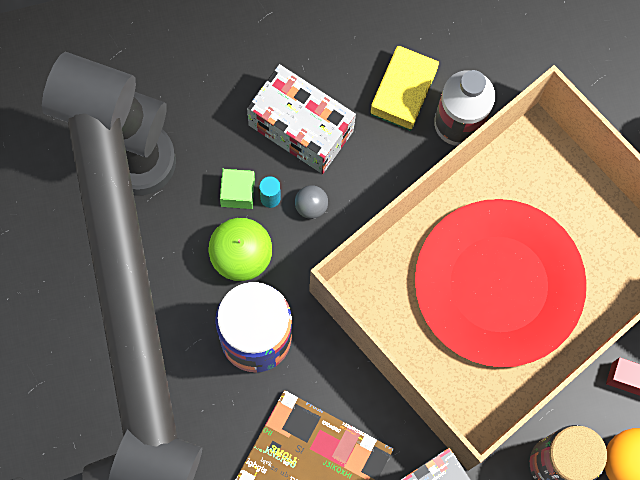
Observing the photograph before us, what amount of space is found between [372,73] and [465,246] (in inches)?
10.42

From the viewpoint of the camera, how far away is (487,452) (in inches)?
63.43

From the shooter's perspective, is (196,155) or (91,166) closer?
(91,166)

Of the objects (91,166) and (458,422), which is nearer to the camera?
(91,166)

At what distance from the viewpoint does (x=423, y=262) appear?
69.59 inches

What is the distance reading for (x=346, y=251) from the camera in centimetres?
169.7

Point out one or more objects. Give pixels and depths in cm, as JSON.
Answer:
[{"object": "sponge", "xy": [404, 88], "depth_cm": 180.3}, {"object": "ball", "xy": [311, 202], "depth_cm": 176.0}]

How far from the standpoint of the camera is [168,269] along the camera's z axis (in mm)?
1778

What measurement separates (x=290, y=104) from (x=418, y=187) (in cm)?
20.0

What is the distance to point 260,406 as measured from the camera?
5.704ft

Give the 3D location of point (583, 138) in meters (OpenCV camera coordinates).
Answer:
(0.340, -0.131, 1.796)

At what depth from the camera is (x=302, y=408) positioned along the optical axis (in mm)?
1726

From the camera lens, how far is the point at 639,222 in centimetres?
180.3

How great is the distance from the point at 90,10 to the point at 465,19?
50.2cm

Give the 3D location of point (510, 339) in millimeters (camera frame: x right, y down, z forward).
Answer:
(240, 125, 1754)

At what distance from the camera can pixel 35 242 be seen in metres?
1.78

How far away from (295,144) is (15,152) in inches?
14.46

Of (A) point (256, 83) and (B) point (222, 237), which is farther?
(A) point (256, 83)
